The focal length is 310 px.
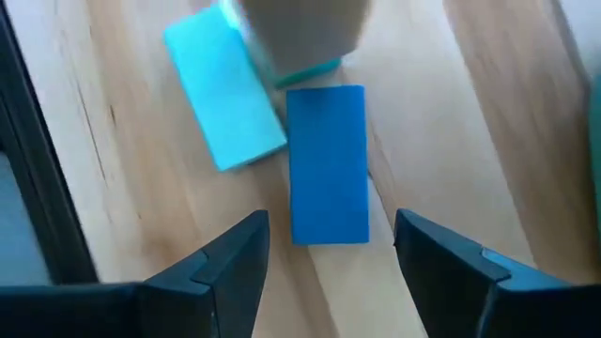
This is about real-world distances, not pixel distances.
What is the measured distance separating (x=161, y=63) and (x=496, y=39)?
0.145 m

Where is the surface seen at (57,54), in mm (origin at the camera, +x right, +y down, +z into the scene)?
(-114, -52, 138)

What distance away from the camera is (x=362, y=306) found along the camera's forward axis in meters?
0.133

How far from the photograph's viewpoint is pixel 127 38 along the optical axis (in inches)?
5.35

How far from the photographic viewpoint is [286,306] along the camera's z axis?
135mm

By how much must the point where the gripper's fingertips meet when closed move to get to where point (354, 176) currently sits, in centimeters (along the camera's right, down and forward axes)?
(0.7, -1.6, 0.4)

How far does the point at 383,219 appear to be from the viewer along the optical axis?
131 millimetres

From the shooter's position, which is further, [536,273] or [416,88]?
[416,88]

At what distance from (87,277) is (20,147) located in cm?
6.8

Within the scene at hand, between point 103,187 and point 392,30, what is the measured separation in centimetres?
14.6

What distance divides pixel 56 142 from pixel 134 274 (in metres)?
0.071

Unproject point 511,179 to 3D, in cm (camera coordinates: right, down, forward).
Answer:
(8.6, 0.4, 12.8)

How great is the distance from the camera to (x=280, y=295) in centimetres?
13.5

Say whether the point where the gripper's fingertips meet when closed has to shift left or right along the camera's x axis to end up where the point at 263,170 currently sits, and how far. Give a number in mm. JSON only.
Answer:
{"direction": "left", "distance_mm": 29}

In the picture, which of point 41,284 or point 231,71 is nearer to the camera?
point 231,71

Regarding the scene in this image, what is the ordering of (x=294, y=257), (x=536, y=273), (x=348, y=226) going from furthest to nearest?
1. (x=294, y=257)
2. (x=348, y=226)
3. (x=536, y=273)

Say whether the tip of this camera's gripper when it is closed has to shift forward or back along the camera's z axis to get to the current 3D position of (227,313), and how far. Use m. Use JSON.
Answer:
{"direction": "back", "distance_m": 0.043}

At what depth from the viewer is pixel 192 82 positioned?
0.390 ft

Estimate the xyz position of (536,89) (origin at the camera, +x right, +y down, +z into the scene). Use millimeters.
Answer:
(96, -33, 126)

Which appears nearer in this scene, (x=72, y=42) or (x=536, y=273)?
(x=536, y=273)

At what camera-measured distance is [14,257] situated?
0.141 metres

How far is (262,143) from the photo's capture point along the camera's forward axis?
4.64 inches

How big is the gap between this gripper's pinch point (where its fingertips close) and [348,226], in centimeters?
0.8

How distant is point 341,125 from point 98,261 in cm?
12.7

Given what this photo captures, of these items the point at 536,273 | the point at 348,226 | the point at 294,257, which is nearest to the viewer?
the point at 536,273

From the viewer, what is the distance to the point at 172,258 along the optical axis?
137 millimetres

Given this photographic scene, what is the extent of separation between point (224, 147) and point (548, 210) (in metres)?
0.136
